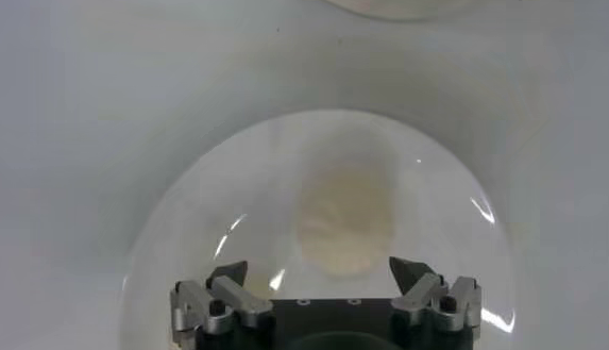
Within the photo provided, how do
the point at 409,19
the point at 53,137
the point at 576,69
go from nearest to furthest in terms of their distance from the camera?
1. the point at 53,137
2. the point at 409,19
3. the point at 576,69

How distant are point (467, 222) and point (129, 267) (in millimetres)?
265

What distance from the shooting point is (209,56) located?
0.900 feet

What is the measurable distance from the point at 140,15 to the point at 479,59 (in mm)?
287

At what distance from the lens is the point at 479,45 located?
1.045 ft

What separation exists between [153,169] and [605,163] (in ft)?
1.367

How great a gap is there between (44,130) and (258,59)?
6.51 inches

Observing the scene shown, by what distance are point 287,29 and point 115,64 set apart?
0.134 meters

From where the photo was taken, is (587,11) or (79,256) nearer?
(79,256)

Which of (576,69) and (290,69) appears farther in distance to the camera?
(576,69)

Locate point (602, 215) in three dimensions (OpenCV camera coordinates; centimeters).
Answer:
(29.2, 4.0, 33.9)

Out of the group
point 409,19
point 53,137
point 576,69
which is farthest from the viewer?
point 576,69

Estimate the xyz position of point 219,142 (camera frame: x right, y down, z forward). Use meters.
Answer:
(-0.066, -0.025, 0.273)

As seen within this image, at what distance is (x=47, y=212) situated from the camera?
0.249m

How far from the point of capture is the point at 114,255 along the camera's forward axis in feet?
0.843

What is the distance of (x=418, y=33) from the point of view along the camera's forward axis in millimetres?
308

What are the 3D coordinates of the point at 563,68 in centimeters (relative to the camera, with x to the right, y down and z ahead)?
(24.8, -10.1, 33.5)

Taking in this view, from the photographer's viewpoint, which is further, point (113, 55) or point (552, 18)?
point (552, 18)

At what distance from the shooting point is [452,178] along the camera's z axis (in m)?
0.289

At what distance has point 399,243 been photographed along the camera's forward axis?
0.963ft

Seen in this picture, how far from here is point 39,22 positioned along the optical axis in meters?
0.253

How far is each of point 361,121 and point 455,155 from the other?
0.332 feet

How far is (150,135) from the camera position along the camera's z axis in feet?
0.866
